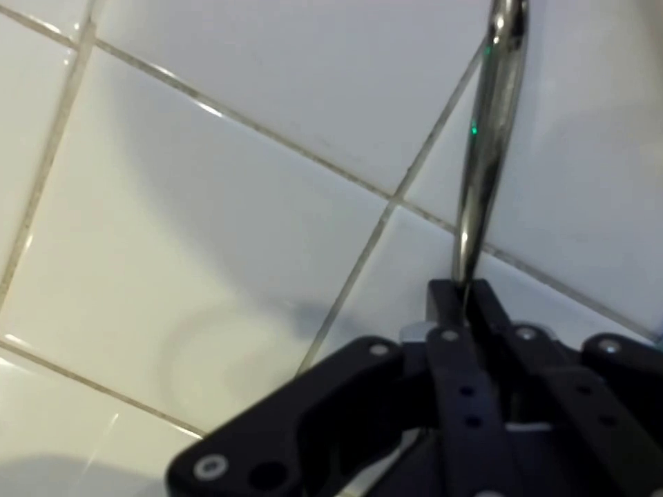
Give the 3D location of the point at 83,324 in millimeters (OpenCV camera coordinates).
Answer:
(-89, 28, 191)

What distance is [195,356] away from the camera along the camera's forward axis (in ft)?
0.627

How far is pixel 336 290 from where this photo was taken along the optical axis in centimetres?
17.9

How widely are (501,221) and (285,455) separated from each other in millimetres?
111

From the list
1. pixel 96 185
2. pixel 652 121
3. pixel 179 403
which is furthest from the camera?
pixel 179 403

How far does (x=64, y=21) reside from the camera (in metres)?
0.160

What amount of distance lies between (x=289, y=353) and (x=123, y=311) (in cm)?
6.1

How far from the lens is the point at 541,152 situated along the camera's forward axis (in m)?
0.159

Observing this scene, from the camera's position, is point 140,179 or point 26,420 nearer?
point 140,179

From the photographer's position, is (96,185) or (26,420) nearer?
(96,185)

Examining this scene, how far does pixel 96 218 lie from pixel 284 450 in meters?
0.122

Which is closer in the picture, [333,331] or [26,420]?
[333,331]

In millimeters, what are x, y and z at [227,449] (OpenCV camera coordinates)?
(-18, 35, 90)

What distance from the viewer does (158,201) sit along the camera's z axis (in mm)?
175

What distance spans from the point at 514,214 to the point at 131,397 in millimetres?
156

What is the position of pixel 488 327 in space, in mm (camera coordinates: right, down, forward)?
(44, 22, 138)

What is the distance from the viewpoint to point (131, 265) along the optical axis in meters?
0.182

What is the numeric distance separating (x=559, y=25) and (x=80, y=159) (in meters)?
0.157

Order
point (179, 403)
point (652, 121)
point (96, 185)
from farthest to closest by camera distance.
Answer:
point (179, 403) → point (96, 185) → point (652, 121)

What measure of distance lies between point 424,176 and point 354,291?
1.85 inches

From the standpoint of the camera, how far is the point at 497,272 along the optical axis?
172 millimetres

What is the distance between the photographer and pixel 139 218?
6.97 inches

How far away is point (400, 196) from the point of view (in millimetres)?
167
